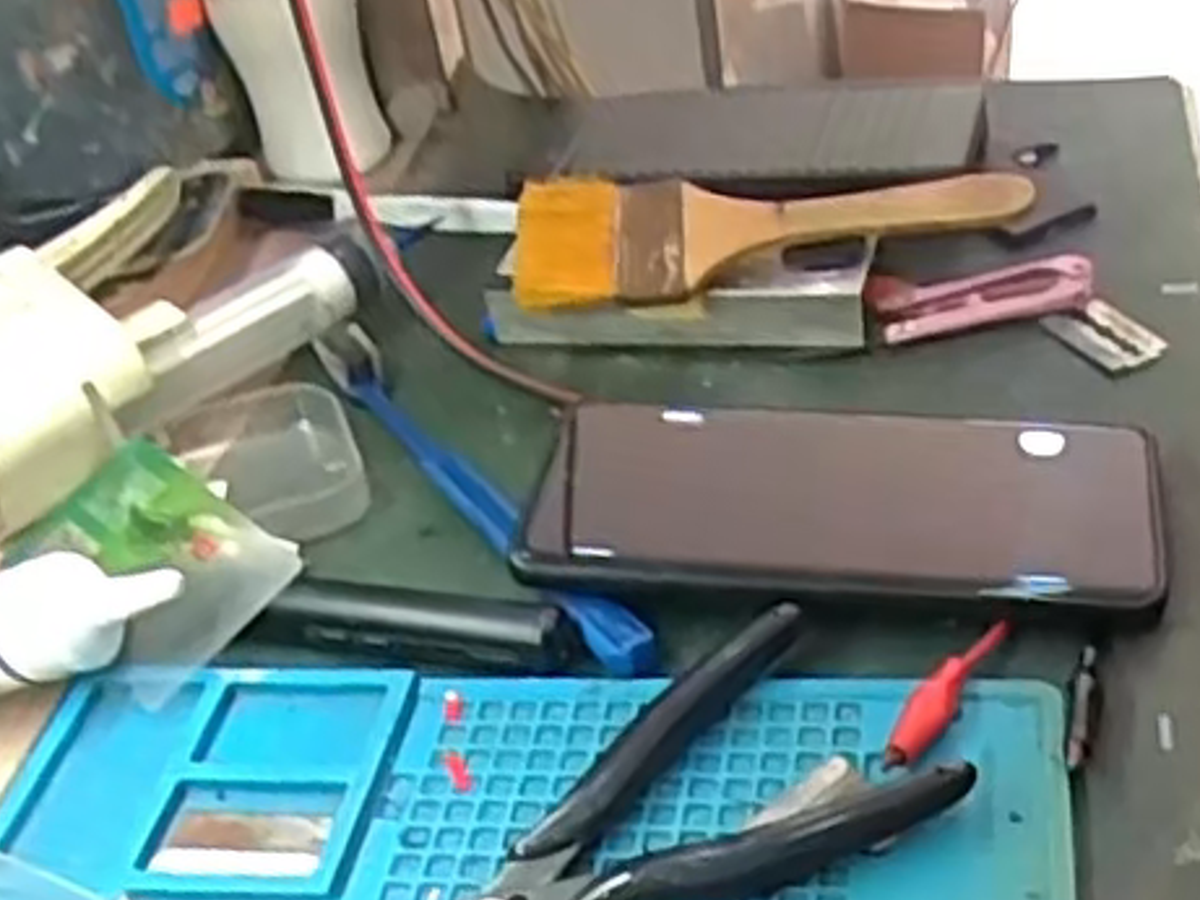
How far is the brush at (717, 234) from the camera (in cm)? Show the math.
Edges: (515, 220), (1026, 213)
True size parallel to the image plane ≈ 16.4 cm
Apparent size = √((1026 - 515)² + (220 - 213)²) = 511 px
Focal length ≈ 1500 px
Depth = focal length · true size / apparent size = 1500 · 16.4 / 511 = 48.1 cm
